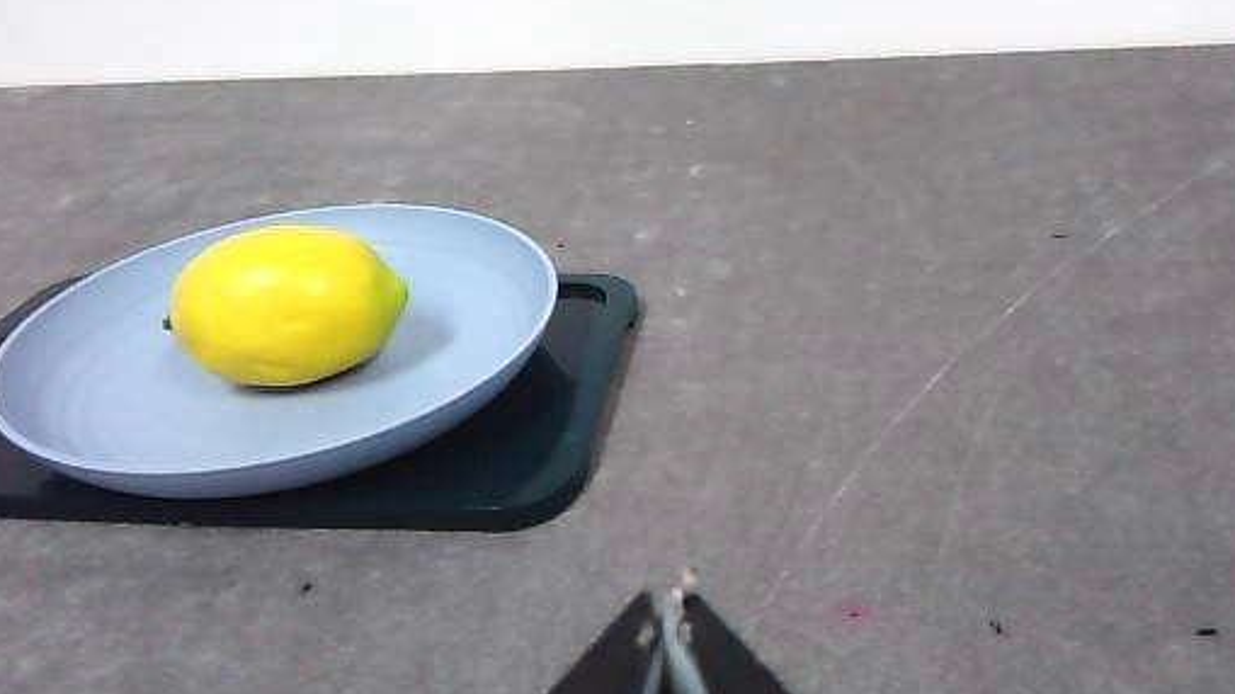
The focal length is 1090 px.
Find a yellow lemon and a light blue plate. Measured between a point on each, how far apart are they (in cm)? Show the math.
Yellow lemon: pixel (287, 302), depth: about 37.2 cm
Light blue plate: pixel (88, 401), depth: about 39.8 cm
Gap across the image: about 8.8 cm
Depth gap = 39.8 - 37.2 = 2.6 cm
Straight-line distance = sqrt(gap across the image^2 + depth gap^2) = sqrt(8.8^2 + 2.6^2) = 9.2 cm
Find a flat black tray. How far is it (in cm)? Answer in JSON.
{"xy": [527, 452], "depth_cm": 36.8}
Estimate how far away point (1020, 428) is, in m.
0.370
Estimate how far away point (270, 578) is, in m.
0.332
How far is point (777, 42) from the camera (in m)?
0.748
